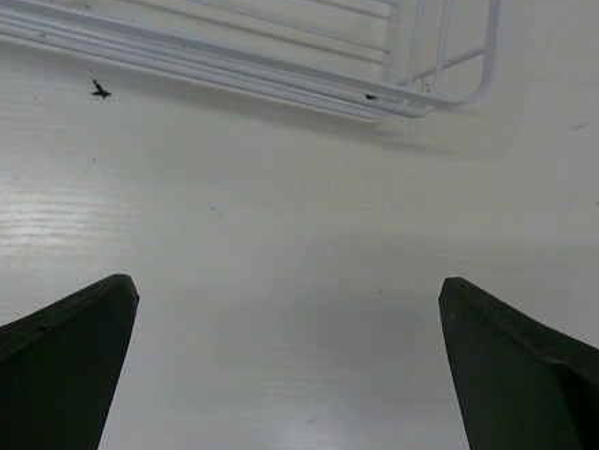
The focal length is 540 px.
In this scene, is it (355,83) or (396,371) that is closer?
(355,83)

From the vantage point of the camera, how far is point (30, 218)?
29.9 cm

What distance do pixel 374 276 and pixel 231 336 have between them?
96 mm

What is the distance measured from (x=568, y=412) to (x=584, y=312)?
34.3cm

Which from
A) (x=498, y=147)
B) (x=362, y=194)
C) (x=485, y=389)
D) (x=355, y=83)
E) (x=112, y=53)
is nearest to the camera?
(x=485, y=389)

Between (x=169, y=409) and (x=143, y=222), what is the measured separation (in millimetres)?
109

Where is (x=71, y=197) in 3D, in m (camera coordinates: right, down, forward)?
(-0.129, -0.016, 0.304)

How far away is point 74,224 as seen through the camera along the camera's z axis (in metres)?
0.303

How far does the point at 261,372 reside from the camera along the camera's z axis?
0.323m

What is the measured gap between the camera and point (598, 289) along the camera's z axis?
37.6 cm

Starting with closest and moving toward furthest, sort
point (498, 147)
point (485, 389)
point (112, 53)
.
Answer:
point (485, 389)
point (112, 53)
point (498, 147)

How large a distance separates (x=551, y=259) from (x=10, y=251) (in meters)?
0.343

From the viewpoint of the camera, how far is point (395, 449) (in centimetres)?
33.9

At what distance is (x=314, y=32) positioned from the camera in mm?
320

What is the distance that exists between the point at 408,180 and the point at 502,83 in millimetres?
99

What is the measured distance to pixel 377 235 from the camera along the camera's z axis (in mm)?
342

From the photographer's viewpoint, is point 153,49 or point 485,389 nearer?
point 485,389

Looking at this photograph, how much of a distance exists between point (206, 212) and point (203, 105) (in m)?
0.064

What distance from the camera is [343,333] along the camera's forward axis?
0.334 m

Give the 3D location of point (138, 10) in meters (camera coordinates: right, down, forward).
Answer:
(-0.095, -0.127, 0.315)

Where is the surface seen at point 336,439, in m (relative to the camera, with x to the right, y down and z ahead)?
(0.023, 0.133, 0.331)

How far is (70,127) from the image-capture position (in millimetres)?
305

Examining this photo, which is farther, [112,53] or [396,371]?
[396,371]
